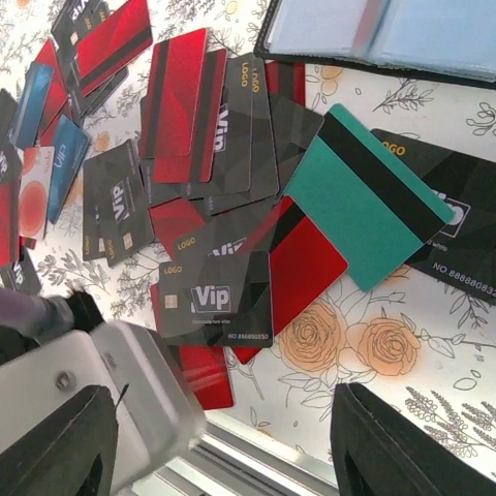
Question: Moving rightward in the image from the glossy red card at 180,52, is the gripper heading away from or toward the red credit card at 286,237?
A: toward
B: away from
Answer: A

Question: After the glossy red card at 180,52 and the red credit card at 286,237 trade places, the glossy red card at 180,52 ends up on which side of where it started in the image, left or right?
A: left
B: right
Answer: B

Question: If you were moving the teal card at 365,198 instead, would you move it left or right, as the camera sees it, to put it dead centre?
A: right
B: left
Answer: B

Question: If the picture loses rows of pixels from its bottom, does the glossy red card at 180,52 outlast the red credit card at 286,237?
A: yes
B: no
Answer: A

